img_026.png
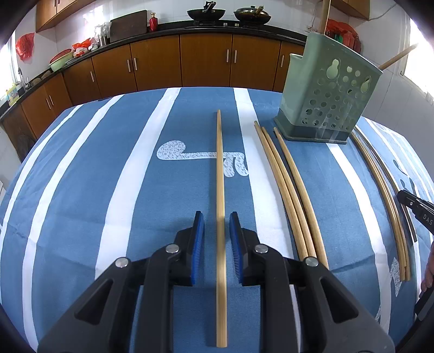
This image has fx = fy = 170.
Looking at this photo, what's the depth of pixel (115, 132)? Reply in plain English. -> I'd estimate 8.0 inches.
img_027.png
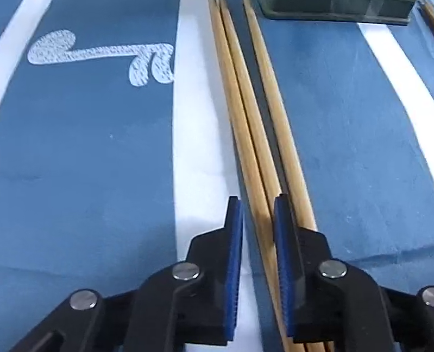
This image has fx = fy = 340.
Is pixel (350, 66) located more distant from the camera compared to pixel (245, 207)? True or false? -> True.
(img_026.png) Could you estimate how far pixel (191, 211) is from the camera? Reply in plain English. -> It's about 5.3 inches away.
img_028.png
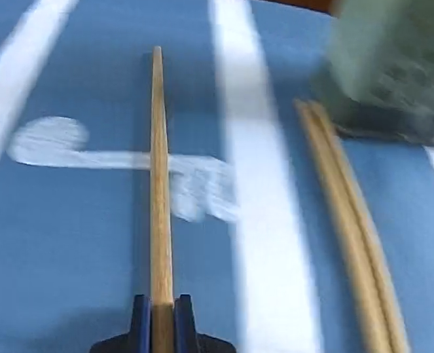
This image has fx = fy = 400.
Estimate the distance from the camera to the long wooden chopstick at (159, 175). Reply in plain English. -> Depth: 6.4 inches.
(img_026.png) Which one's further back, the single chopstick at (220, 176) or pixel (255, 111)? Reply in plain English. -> It's pixel (255, 111).
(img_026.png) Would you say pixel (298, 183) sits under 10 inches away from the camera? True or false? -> True.
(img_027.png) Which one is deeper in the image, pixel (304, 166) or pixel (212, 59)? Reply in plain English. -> Pixel (212, 59), I'd say.
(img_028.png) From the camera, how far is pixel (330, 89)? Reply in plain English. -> Roughly 8.6 inches from the viewpoint.
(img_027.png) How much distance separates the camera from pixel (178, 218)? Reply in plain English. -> Roughly 5.4 inches from the viewpoint.
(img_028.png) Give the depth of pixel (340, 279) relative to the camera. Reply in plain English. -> 6.0 inches from the camera.
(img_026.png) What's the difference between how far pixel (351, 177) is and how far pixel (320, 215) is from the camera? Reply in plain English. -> Roughly 1.3 inches.
